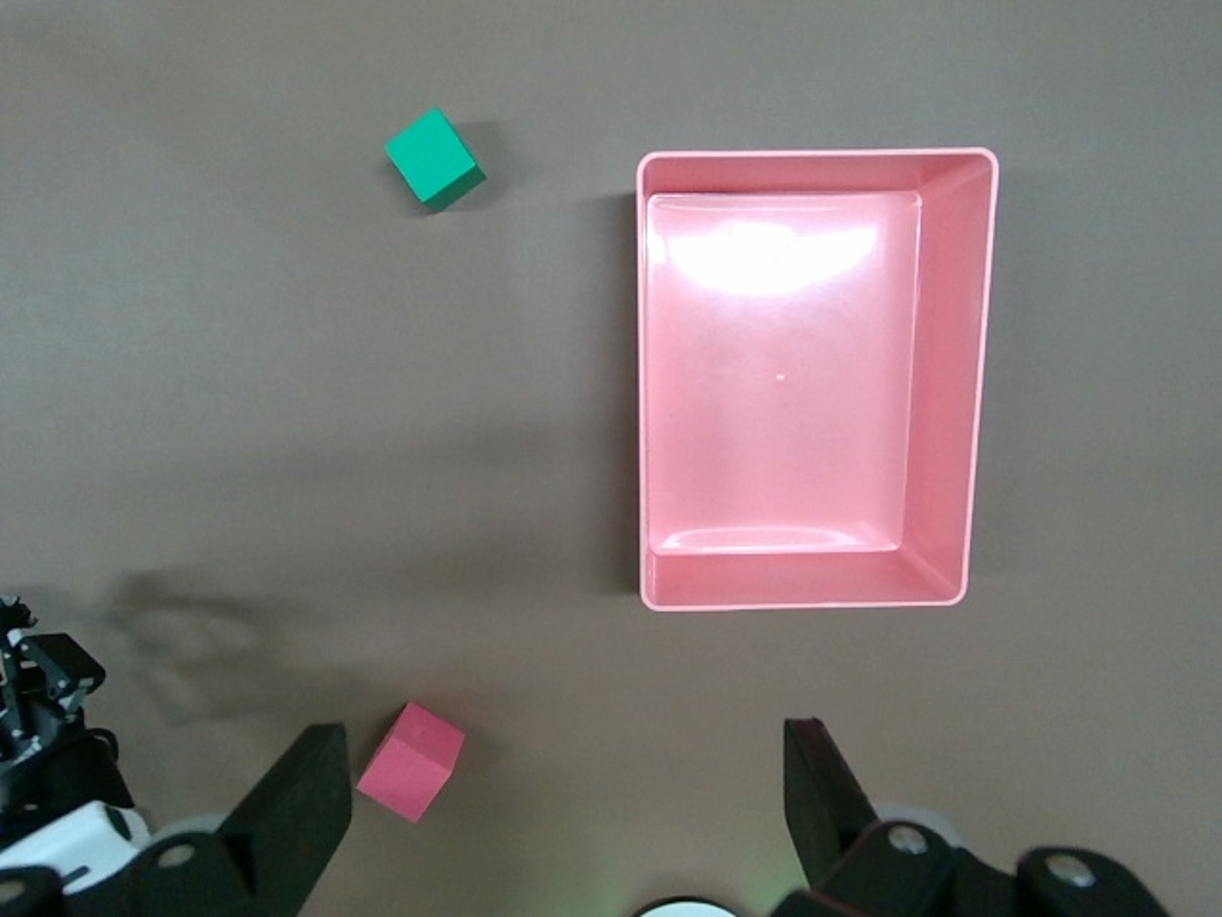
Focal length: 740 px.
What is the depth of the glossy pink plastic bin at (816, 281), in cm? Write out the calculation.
Physical span ≈ 25.3 cm
Edges: (639, 381), (979, 378)
Span in the image = √((979 − 639)² + (381 − 378)²) = 340 px
Depth = focal length × physical span ÷ span in the image = 740 × 25.3 ÷ 340 = 55.1 cm
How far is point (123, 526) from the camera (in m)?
0.638
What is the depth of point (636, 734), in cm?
67.4
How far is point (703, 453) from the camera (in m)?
0.621
